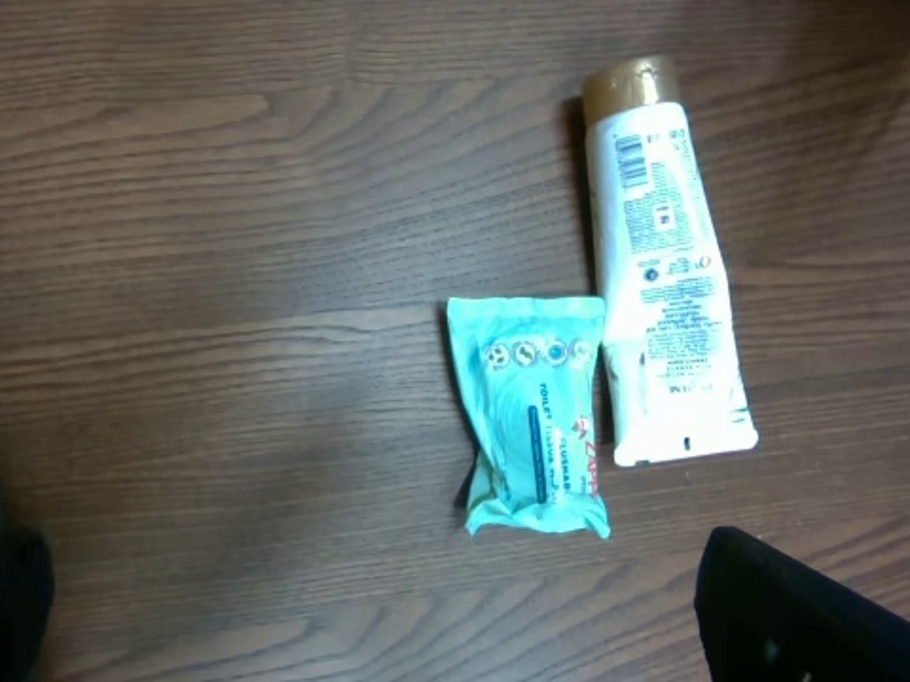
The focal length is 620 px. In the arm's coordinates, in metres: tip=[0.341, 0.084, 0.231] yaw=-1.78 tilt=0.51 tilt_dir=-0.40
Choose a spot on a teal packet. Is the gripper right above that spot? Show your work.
Teal packet: at (524, 340)
Going straight down, the gripper lands at: (314, 425)
Error right in the picture ~ 0.108 m
Error up in the picture ~ 0.046 m
Picture right, in the arm's axes = (cos(yaw), sin(yaw)) = (cos(-1.78), sin(-1.78)) = (-0.208, -0.978)
Picture up, in the arm's axes = (-sin(yaw), cos(yaw)) = (0.978, -0.208)
Move = error right * picture right + error up * picture up = 0.108 * (-0.208, -0.978) + 0.046 * (0.978, -0.208) = (0.023, -0.115) m
Target = tip + move = (0.341, 0.084) + (0.023, -0.115) = (0.364, -0.031) m
Distance to move = sqrt(0.023**2 + (-0.115)**2) = 0.117 m
Lined up (within 0.02 m)? 0.117 >= 0.02, so no
